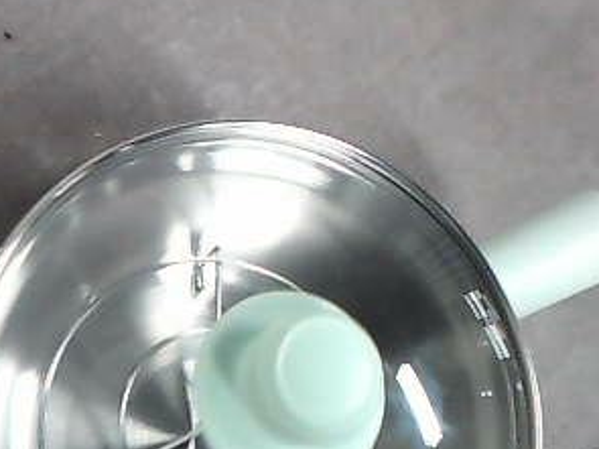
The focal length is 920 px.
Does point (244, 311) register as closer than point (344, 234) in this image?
Yes

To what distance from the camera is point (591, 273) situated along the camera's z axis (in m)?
0.325

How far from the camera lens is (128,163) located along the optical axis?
252 millimetres

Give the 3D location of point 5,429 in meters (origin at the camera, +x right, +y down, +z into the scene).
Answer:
(-0.075, 0.052, 0.230)

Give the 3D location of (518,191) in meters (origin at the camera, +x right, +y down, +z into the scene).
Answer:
(0.110, -0.016, 0.468)

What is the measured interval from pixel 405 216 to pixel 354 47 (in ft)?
0.666

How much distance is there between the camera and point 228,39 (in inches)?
17.41

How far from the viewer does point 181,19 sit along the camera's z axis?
1.434 ft

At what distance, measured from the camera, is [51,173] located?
392 mm

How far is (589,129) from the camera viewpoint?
19.48 inches

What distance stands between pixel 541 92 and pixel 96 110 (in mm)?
233

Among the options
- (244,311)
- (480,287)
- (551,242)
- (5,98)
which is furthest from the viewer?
(5,98)

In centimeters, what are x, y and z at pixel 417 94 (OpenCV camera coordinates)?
(5.9, -6.5, 46.7)

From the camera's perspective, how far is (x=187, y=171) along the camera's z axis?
0.859ft

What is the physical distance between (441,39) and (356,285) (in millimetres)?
234

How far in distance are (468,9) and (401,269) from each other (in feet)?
0.833

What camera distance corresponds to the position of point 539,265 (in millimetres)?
316

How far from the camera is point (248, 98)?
435mm

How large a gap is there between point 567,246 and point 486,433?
89 mm

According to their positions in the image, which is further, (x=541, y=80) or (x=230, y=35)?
(x=541, y=80)

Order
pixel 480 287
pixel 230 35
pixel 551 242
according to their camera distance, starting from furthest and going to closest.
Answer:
pixel 230 35 → pixel 551 242 → pixel 480 287

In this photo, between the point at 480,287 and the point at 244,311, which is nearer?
the point at 244,311
